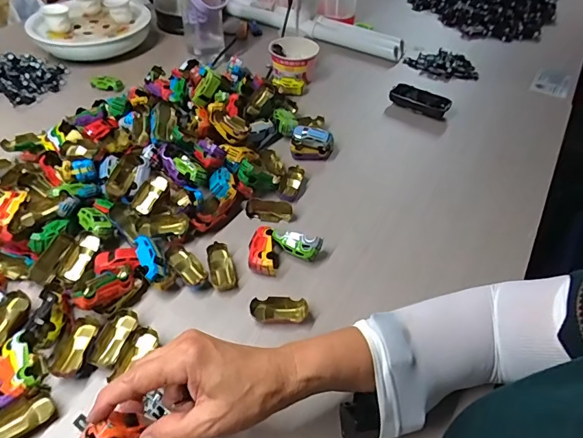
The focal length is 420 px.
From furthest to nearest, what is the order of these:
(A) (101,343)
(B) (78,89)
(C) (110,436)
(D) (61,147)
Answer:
1. (B) (78,89)
2. (D) (61,147)
3. (A) (101,343)
4. (C) (110,436)

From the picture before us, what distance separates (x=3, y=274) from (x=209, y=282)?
0.823 ft

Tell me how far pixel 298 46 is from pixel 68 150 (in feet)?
1.558

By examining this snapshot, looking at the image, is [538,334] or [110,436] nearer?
[110,436]

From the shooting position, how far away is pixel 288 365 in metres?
0.320

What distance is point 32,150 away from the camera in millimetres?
647

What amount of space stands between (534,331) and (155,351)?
30.1cm

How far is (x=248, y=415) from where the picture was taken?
0.295 metres

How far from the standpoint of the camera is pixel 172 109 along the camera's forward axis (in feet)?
2.140

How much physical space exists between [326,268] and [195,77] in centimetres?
40.4

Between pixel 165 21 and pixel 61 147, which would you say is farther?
pixel 165 21

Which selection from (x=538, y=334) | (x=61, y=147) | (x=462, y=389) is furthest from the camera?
(x=61, y=147)

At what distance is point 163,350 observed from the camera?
30.9cm

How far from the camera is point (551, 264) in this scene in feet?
3.975

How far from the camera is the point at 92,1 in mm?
931

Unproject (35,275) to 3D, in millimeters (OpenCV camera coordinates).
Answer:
(-307, 68, 500)

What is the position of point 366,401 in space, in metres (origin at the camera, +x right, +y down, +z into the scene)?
(0.064, 0.155, 0.353)

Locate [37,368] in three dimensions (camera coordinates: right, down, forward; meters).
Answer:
(-0.263, 0.154, 0.431)

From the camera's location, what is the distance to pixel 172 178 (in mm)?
610

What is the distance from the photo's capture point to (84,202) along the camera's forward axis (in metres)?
0.570

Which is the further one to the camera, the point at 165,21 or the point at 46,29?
the point at 165,21

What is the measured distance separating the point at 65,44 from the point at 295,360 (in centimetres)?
84.3

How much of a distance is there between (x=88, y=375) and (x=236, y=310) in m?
0.162
